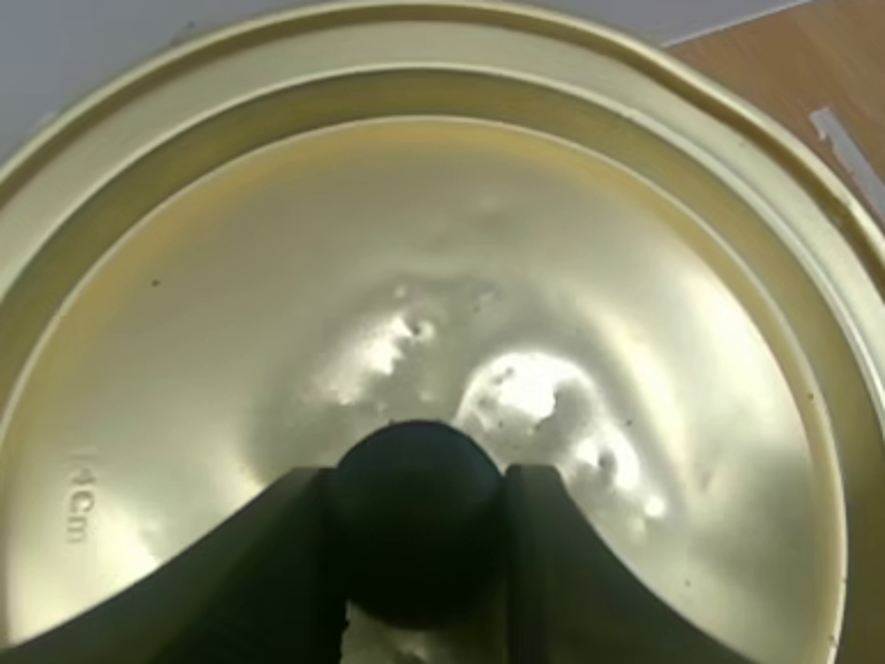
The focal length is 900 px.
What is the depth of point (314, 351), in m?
0.14
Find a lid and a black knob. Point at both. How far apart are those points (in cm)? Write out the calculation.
Lid: pixel (342, 220), depth: about 14.5 cm
Black knob: pixel (413, 492), depth: about 11.4 cm
Gap in the image plane: about 4.0 cm
Depth gap = 14.5 - 11.4 = 3.1 cm
Total distance = sqrt(gap in the image plane^2 + depth gap^2) = sqrt(4.0^2 + 3.1^2) = 5.1 cm
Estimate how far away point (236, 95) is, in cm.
14.4
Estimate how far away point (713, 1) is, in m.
0.41
